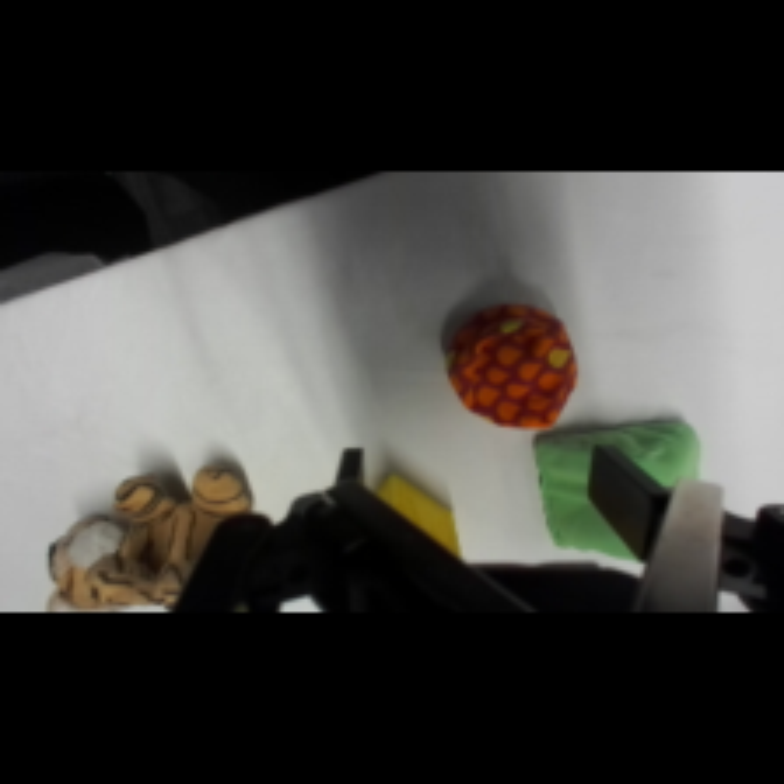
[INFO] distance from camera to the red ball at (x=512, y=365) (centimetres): 23
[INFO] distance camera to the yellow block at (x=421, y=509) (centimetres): 28
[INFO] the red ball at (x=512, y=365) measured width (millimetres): 69
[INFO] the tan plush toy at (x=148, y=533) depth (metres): 0.28
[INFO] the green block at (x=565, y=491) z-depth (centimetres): 28
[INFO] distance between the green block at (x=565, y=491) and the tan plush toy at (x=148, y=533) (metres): 0.27
